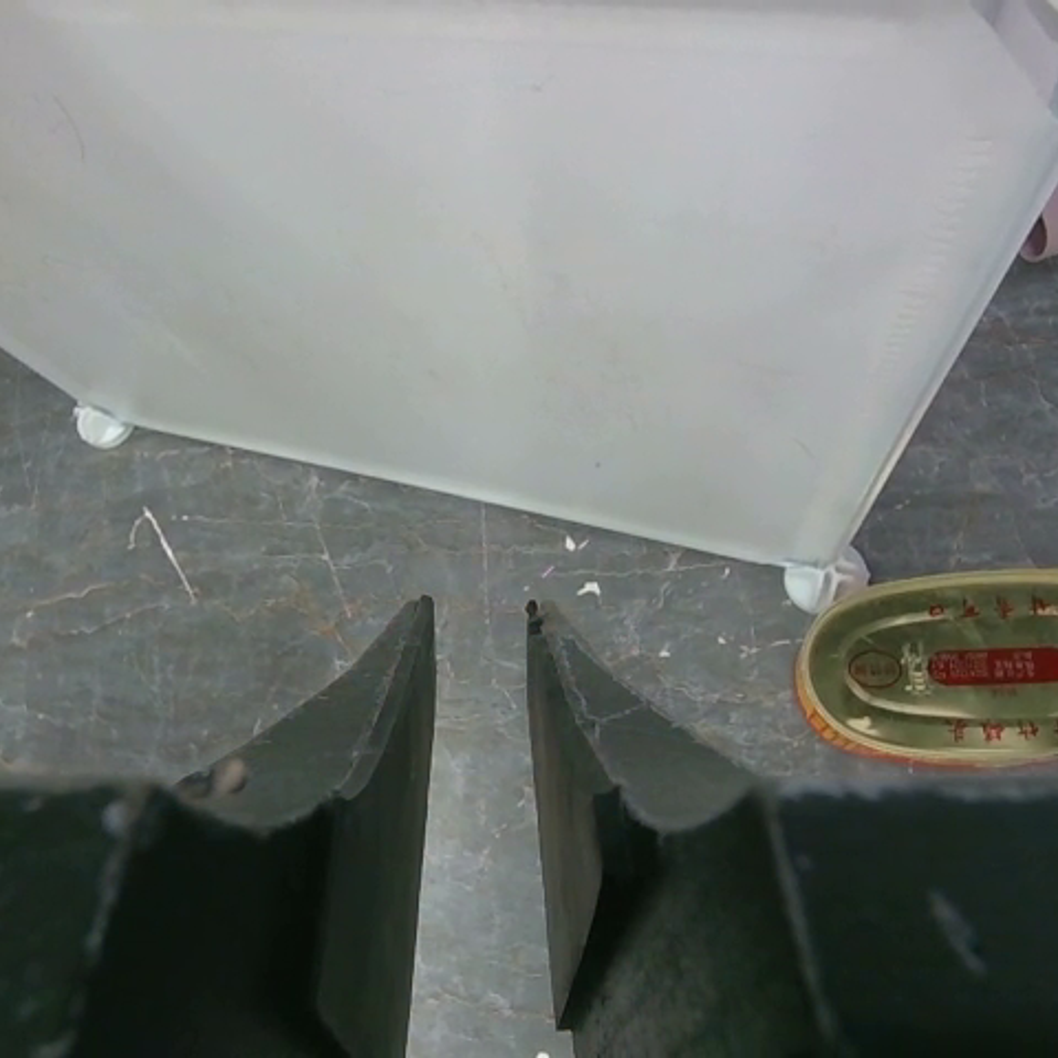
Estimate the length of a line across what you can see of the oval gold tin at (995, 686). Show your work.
True size ~ 7.3 cm
Endpoints: (995, 574), (995, 763)
Apparent size = 763 - 574 = 189 px
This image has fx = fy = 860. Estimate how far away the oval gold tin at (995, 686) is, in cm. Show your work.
Distance = focal length * true size / apparent size = 860 * 7.3 / 189 = 33.2 cm
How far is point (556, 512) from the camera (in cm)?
41.3
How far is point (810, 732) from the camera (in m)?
0.373
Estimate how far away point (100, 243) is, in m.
0.277
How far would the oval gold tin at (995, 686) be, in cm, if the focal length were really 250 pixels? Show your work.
Distance = focal length * true size / apparent size = 250 * 7.3 / 189 = 9.7 cm
